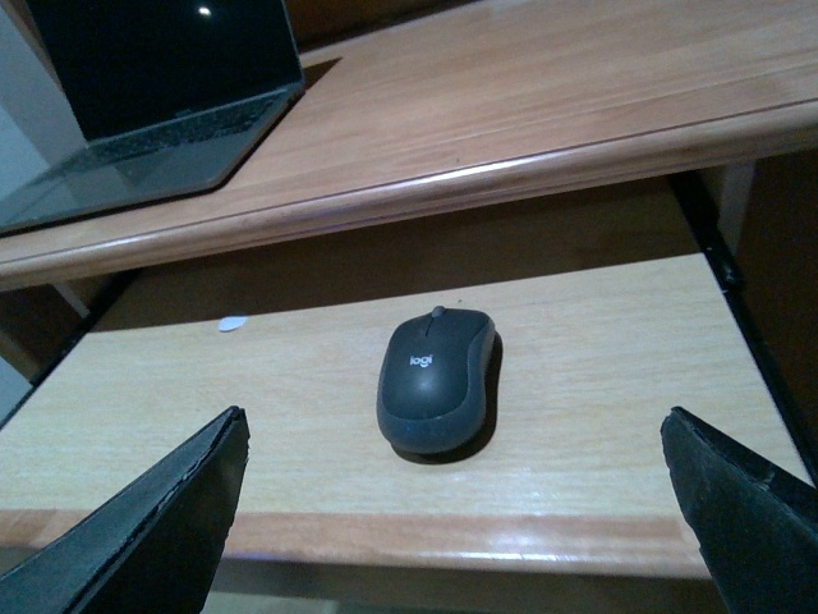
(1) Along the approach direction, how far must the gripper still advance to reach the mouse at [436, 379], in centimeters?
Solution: 11.3 cm from the fingertips.
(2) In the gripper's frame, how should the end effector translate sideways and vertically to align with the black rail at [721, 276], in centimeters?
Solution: To line the gripper up with the black rail at [721, 276] in its own frame, it should move 16.3 cm right and 5.2 cm down.
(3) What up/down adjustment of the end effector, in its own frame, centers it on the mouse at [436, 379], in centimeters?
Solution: The up/down offset of the mouse at [436, 379] from the tool axis, in the gripper's own frame, is 7.4 cm down.
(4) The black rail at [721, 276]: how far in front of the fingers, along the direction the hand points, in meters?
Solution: I'd say 0.175 m.
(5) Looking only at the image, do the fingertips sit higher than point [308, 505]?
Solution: Yes.
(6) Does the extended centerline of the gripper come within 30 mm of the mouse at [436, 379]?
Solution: No.
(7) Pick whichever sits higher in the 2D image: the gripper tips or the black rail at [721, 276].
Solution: The black rail at [721, 276] is higher in the 2D image.
